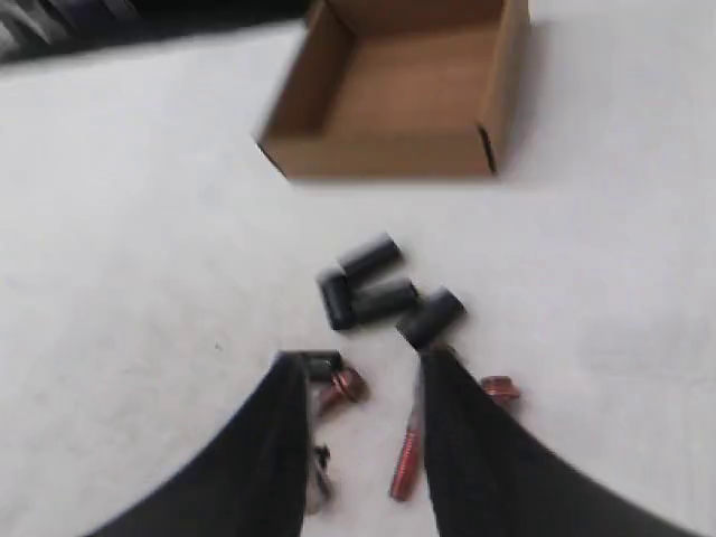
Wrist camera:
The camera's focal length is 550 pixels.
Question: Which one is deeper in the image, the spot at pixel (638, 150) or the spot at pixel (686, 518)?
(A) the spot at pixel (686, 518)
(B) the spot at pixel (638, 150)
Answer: (B)

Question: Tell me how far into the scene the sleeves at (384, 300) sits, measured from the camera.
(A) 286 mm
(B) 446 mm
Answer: (A)

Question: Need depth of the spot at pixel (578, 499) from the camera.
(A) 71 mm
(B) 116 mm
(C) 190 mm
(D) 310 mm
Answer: (A)

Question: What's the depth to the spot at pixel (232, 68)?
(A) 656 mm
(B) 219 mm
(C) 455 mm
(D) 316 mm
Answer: (C)

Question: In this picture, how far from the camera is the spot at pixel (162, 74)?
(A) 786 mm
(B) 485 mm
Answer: (B)

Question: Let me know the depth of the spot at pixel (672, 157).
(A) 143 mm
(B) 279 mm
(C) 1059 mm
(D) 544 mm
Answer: (B)

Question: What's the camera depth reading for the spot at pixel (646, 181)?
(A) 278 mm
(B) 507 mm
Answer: (A)

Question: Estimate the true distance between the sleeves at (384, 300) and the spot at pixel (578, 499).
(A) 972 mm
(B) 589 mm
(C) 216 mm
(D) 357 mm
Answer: (C)

